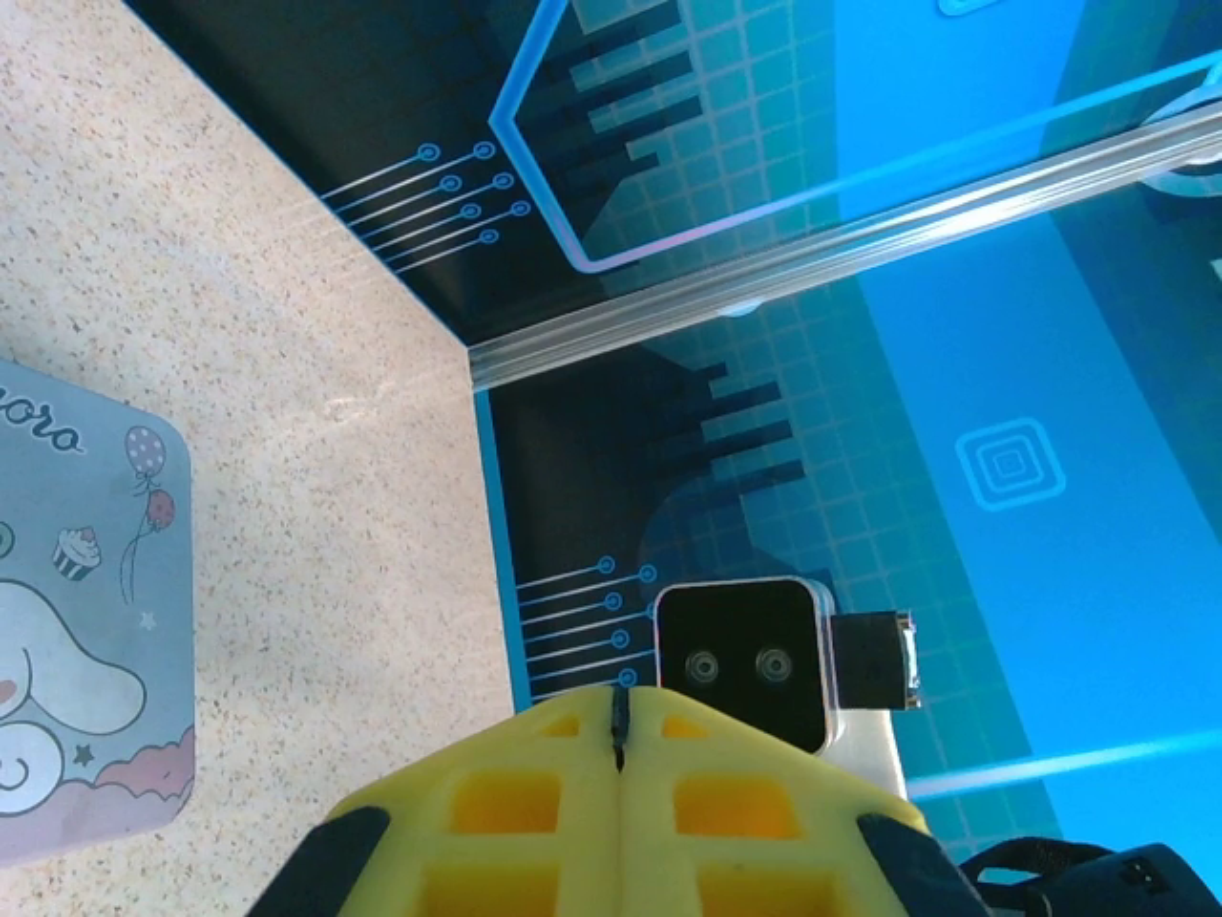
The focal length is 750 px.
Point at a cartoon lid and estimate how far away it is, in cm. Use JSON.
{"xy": [75, 629], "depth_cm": 20.1}
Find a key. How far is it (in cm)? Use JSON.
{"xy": [617, 725], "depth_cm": 7.9}
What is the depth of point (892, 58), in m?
0.579
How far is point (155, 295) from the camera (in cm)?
37.0
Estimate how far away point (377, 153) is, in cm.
57.0
